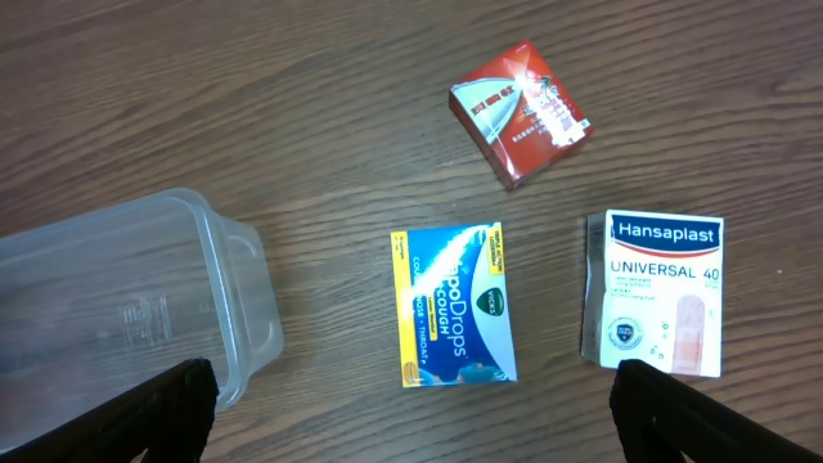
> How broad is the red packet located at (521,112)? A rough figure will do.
about 3 in
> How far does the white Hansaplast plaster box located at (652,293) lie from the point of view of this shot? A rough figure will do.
about 11 in
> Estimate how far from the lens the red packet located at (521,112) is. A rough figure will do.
about 12 in
